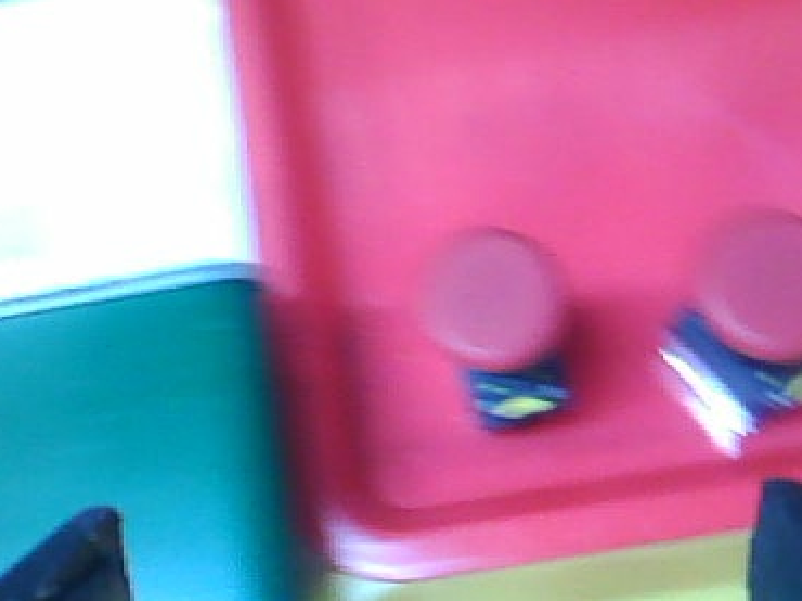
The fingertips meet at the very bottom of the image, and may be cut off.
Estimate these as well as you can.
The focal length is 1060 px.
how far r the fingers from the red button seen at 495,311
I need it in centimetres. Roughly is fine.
Looks like 16 centimetres.
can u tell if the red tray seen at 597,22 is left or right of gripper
Right, I think.
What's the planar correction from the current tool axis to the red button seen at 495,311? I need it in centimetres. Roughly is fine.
Go 1 centimetre to the right and 3 centimetres down.
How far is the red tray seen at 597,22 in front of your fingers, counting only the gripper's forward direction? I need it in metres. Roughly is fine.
About 0.29 metres.
